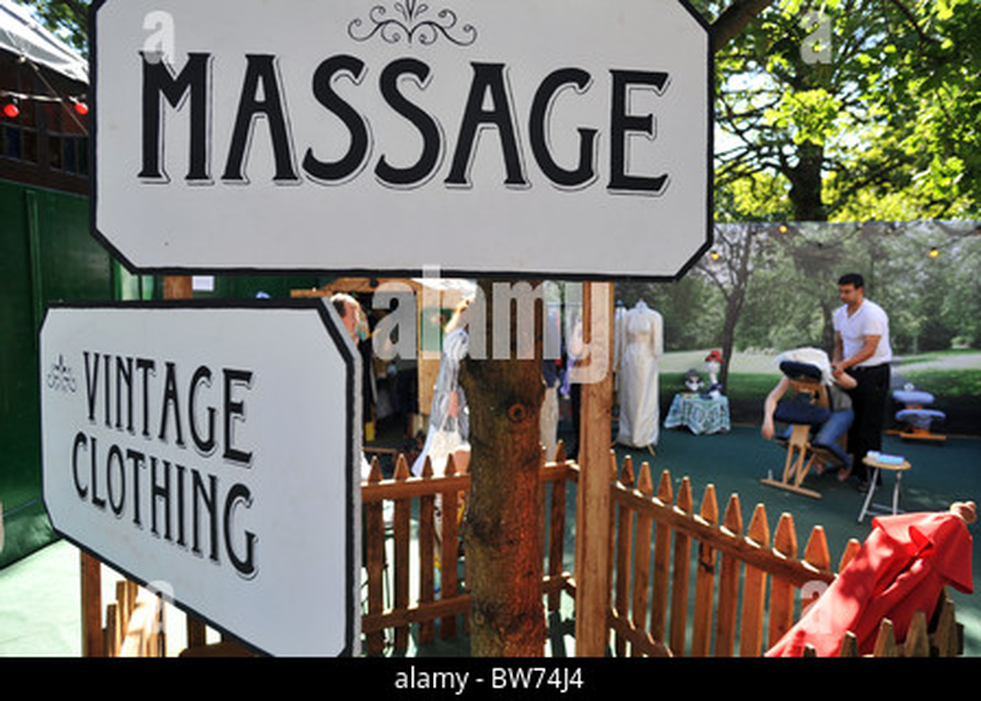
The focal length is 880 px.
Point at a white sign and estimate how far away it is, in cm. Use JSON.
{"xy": [213, 461], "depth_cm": 165.9}
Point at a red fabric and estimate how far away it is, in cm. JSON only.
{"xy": [885, 583], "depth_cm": 334.3}
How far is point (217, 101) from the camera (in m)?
1.724
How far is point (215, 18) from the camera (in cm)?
172.0
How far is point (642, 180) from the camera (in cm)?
182.6
